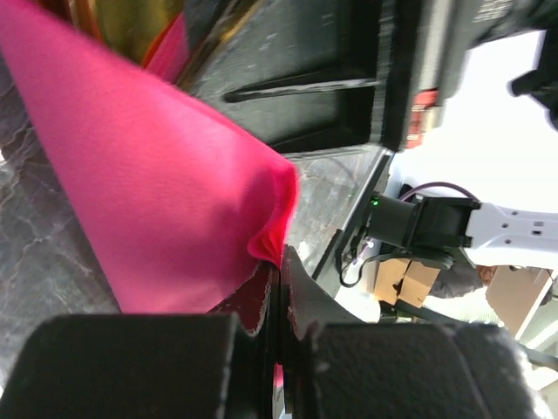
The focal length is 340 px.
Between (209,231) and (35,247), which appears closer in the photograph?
(35,247)

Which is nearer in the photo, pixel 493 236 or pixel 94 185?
pixel 94 185

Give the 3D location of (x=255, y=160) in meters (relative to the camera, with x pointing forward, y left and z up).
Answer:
(0.114, 0.010, 0.017)

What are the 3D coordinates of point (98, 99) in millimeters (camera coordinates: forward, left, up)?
(82, 45, 27)

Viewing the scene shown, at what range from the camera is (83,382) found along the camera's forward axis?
0.100ft

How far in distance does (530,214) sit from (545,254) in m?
0.044

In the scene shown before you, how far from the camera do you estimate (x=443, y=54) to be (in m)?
0.102

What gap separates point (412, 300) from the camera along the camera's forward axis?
2.845ft

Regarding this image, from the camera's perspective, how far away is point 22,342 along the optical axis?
0.102 m

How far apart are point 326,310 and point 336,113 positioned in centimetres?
7.5

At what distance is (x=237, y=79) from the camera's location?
101 millimetres

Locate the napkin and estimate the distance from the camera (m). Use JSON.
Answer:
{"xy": [174, 201], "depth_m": 0.107}

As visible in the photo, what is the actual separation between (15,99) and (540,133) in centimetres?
72.6

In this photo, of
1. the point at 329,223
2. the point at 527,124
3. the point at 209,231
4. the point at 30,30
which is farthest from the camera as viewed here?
the point at 527,124

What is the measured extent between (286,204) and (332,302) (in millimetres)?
47

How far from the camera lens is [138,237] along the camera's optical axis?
11.0 centimetres

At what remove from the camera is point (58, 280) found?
0.349ft

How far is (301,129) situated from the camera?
0.123 metres
